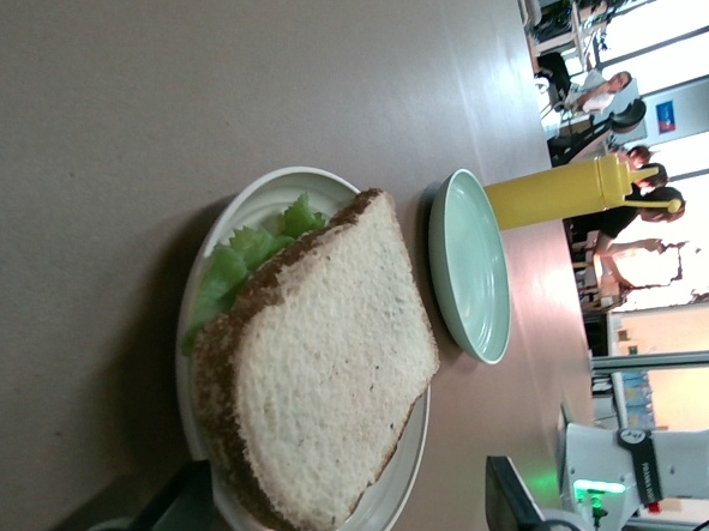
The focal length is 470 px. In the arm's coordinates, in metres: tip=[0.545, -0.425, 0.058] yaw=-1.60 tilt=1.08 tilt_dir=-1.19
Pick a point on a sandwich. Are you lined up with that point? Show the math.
Sandwich: pixel (317, 391)
Going straight down, the gripper lands at: (329, 467)
Offset right in the picture ≈ -0.008 m
Offset up in the picture ≈ 0.028 m
Picture right, in the arm's axes = (cos(yaw), sin(yaw)) = (cos(-1.60), sin(-1.60)) = (-0.029, -1.000)
Picture up, in the arm's axes = (-sin(yaw), cos(yaw)) = (1.000, -0.029)
Move = offset right * picture right + offset up * picture up = -0.008 * (-0.029, -1.000) + 0.028 * (1.000, -0.029) = (0.028, 0.007) m
New position = tip + move = (0.545, -0.425) + (0.028, 0.007) = (0.573, -0.418) m
Length of the move = sqrt(0.028^2 + 0.007^2) = 0.029 m
Lined up (within 0.02 m)? 0.029 >= 0.02, so no
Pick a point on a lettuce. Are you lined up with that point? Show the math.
Lettuce: pixel (245, 258)
Going straight down, the gripper lands at: (329, 467)
Offset right in the picture ≈ -0.022 m
Offset up in the picture ≈ 0.079 m
Picture right, in the arm's axes = (cos(yaw), sin(yaw)) = (cos(-1.60), sin(-1.60)) = (-0.029, -1.000)
Picture up, in the arm's axes = (-sin(yaw), cos(yaw)) = (1.000, -0.029)
Move = offset right * picture right + offset up * picture up = -0.022 * (-0.029, -1.000) + 0.079 * (1.000, -0.029) = (0.080, 0.020) m
New position = tip + move = (0.545, -0.425) + (0.080, 0.020) = (0.625, -0.405) m
Length of the move = sqrt(0.080^2 + 0.020^2) = 0.082 m
Lined up (within 0.02 m)? 0.082 >= 0.02, so no
